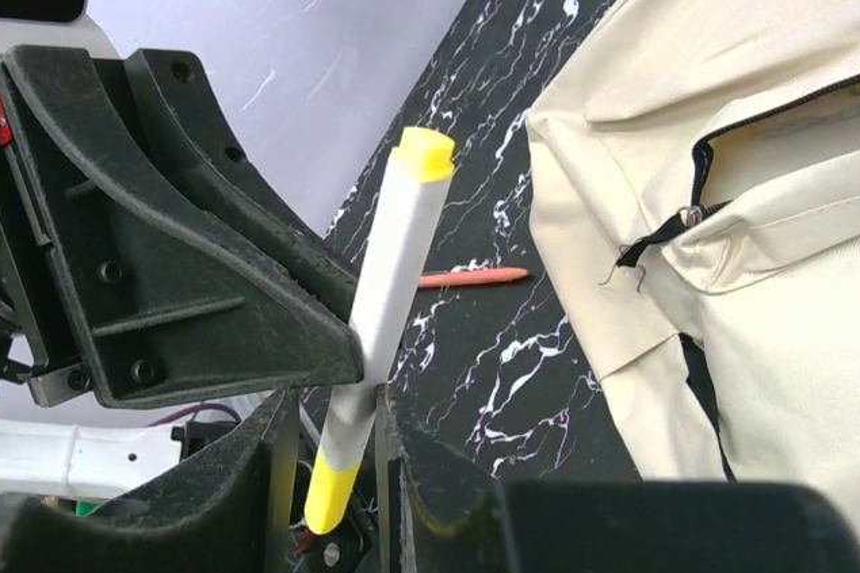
fingertips → the marker located at [417, 170]: 0.063 metres.
the orange-pink pen sideways distance from gripper: Right by 0.112 metres.
the orange-pink pen distance along gripper axis: 0.266 metres.
